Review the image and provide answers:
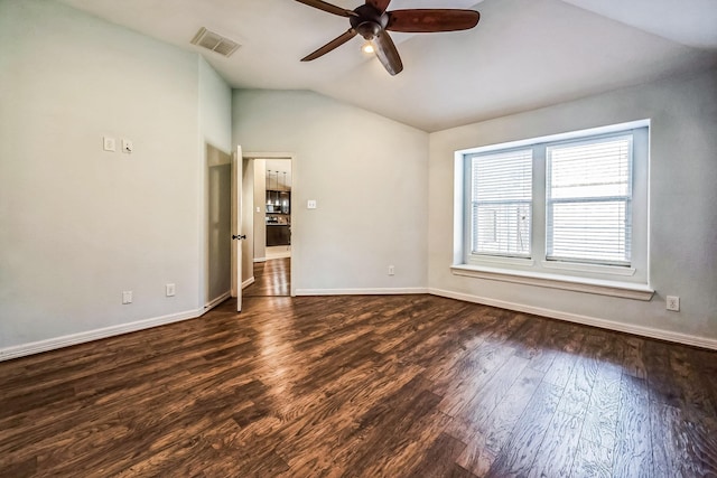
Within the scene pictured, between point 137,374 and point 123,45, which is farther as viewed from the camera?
point 123,45

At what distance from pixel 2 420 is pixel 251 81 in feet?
12.6

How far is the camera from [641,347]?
245 cm

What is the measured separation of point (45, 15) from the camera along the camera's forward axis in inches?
89.4

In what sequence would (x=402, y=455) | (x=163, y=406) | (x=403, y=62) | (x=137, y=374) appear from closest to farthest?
(x=402, y=455) < (x=163, y=406) < (x=137, y=374) < (x=403, y=62)

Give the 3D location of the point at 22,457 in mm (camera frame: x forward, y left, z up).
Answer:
(1257, 1507, -981)

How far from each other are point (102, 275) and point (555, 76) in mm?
4697

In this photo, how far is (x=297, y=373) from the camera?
78.3 inches

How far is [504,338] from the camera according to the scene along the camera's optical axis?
263cm

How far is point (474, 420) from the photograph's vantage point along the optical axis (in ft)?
5.00

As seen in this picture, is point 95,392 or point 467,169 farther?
point 467,169

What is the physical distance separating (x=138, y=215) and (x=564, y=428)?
3.73m

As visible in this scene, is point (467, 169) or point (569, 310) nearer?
point (569, 310)

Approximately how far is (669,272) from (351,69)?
386 centimetres

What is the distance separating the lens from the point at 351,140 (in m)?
4.12

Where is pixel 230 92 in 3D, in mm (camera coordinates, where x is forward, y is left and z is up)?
(3930, 1801, 2061)

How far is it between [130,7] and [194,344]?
2977 millimetres

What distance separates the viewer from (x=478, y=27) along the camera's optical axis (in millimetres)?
2434

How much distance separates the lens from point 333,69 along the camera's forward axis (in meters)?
3.39

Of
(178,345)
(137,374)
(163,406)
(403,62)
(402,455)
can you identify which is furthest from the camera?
(403,62)

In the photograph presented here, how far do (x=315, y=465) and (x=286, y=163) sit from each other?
963 cm

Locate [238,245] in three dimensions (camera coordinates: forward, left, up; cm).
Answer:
(344, 148, -8)

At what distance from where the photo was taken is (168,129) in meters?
2.96
